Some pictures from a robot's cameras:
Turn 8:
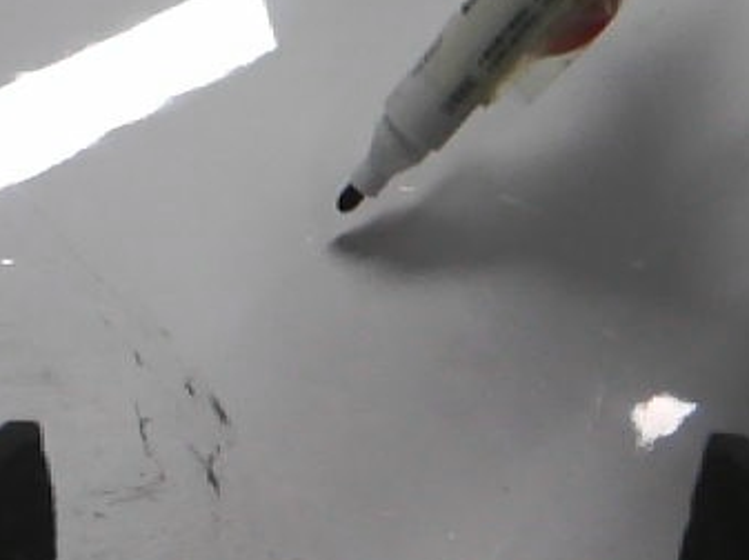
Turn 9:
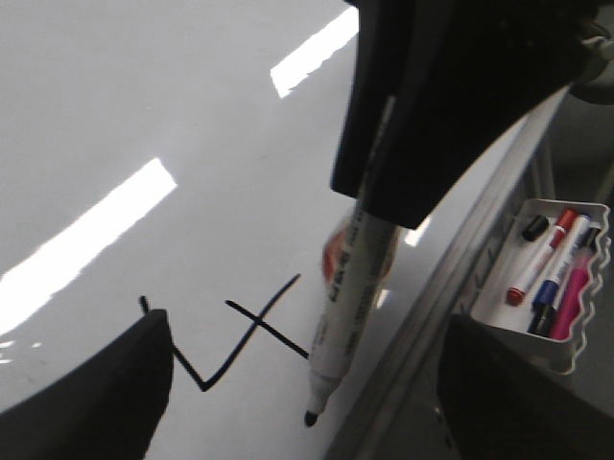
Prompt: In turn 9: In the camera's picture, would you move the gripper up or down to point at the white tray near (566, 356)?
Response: Shift down, then it points at the white tray near (566, 356).

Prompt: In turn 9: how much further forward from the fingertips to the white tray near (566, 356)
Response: That'd be 0.235 m.

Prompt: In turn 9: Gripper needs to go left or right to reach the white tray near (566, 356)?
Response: Hmm, right.

